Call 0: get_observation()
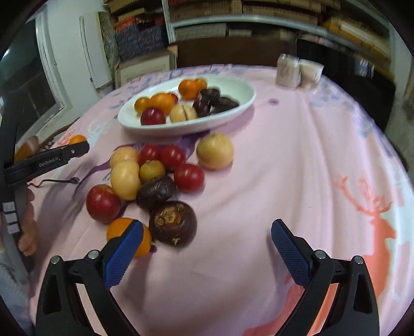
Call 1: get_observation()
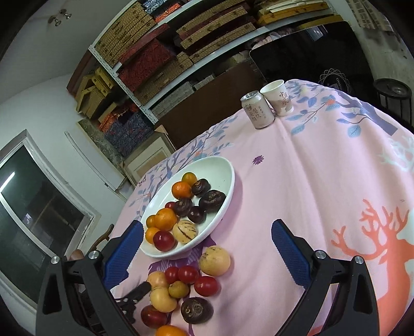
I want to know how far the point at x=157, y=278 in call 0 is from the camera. ~10.8 centimetres
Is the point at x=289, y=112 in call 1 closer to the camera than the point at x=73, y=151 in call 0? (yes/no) No
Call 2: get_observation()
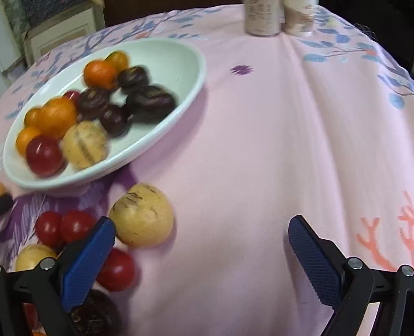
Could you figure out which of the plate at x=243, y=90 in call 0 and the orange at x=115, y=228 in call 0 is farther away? The plate
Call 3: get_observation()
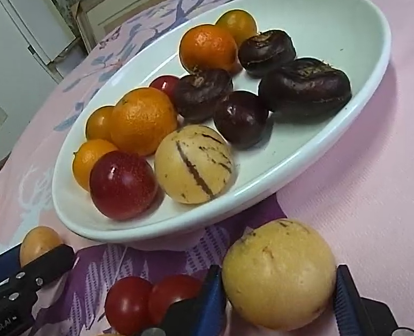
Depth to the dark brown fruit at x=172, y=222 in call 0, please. ~12.1 centimetres
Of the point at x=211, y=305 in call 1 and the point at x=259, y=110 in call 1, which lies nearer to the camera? The point at x=211, y=305 in call 1
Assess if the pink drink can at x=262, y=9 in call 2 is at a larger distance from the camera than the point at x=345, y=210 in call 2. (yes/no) Yes
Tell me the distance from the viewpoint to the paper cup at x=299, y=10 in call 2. ~26.1 centimetres
